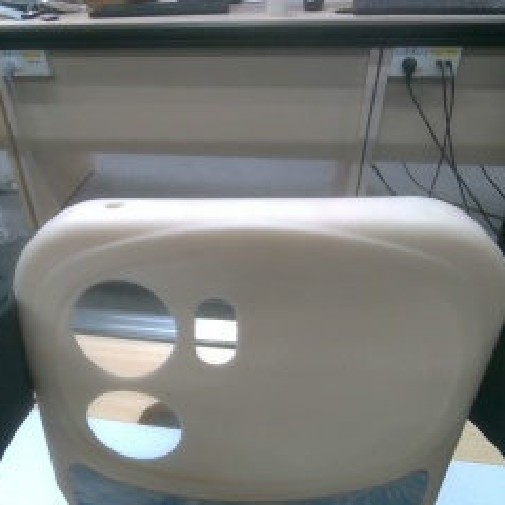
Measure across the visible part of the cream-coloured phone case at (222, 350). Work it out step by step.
Physical size ≈ 7.8 cm
Opposite edges: (28, 350), (491, 350)
Size in the image = 491 - 28 = 463 px
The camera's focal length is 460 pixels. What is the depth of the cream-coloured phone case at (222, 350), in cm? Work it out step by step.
Distance = focal length · physical size / size in the image = 460 · 7.8 / 463 = 7.7 cm
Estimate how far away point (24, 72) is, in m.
1.456
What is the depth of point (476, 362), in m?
0.075
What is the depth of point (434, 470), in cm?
8.2
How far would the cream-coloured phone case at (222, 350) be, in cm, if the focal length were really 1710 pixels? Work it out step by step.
Distance = focal length · physical size / size in the image = 1710 · 7.8 / 463 = 28.8 cm
